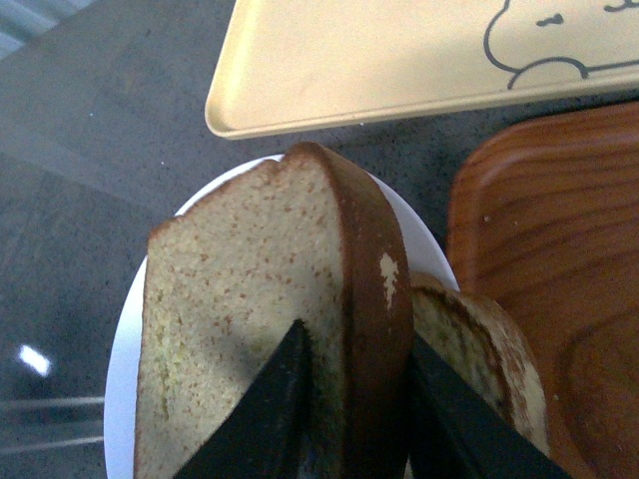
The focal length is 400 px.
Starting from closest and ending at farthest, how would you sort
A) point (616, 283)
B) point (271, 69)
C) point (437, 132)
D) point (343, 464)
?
point (343, 464)
point (616, 283)
point (437, 132)
point (271, 69)

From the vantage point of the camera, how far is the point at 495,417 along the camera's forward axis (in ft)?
0.221

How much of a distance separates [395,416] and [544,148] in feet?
0.427

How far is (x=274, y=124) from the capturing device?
25.0 centimetres

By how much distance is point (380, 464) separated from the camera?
0.259 ft

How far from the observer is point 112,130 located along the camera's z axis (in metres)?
0.399

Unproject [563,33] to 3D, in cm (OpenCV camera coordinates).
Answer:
(10.4, -9.0, 16.9)

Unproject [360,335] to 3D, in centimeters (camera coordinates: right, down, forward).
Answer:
(0.8, 1.8, 7.8)

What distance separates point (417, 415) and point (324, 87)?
0.203 meters

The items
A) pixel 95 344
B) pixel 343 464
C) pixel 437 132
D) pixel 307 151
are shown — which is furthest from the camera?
pixel 95 344

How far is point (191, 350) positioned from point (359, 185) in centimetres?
8.2

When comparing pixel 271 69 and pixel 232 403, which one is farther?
pixel 271 69

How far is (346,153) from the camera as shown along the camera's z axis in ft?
0.715

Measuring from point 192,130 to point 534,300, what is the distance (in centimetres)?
27.2

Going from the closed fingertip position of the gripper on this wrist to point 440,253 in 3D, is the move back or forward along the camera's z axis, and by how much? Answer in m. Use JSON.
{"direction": "forward", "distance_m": 0.035}

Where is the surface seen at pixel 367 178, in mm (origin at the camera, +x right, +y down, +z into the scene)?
(12, -17, 102)

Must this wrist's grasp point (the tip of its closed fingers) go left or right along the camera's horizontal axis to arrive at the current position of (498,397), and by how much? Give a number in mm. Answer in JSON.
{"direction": "right", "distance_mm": 34}

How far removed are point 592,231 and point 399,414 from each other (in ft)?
0.358

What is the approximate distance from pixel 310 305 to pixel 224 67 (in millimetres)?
259

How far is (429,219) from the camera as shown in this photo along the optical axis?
18.0cm

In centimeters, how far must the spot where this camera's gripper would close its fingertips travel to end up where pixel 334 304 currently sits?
2.1

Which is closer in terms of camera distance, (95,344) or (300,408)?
(300,408)

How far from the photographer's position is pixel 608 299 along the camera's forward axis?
0.134 meters

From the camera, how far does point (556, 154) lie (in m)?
0.156

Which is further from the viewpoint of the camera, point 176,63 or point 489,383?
point 176,63

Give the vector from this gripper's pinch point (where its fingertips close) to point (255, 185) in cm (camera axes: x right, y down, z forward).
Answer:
(-2.7, -4.0, 1.7)

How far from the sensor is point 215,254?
130 mm
